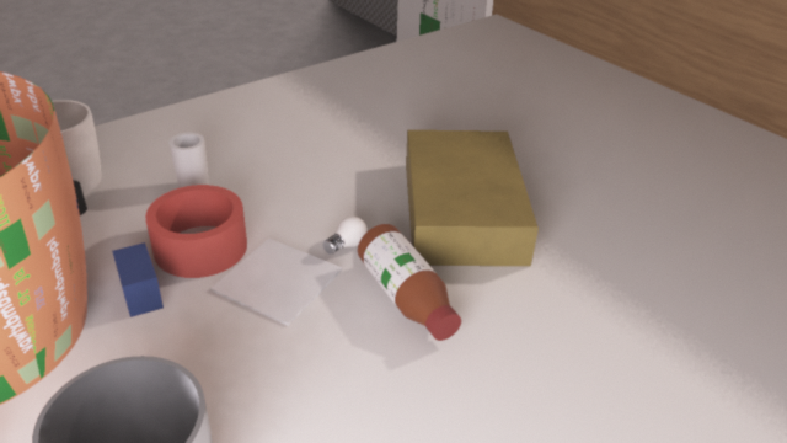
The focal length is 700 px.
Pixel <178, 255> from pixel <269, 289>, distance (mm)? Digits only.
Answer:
94
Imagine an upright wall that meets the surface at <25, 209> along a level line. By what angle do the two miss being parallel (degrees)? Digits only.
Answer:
1
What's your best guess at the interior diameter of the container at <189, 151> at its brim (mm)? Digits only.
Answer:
29
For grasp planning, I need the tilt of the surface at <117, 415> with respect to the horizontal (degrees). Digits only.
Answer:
87
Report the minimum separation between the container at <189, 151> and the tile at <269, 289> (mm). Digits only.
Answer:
121
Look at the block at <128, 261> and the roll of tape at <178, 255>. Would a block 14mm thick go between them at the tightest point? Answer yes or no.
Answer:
No
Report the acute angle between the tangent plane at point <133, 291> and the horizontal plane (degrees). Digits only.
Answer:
89
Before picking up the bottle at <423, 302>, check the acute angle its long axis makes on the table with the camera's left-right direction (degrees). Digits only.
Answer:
62
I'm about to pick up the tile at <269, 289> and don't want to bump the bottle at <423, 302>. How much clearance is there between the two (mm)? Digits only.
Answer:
21
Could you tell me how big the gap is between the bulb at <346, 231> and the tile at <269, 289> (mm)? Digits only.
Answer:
8
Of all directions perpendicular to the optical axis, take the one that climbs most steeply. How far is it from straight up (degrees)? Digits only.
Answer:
37
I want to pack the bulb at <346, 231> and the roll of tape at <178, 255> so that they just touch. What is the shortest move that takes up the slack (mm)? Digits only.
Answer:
81
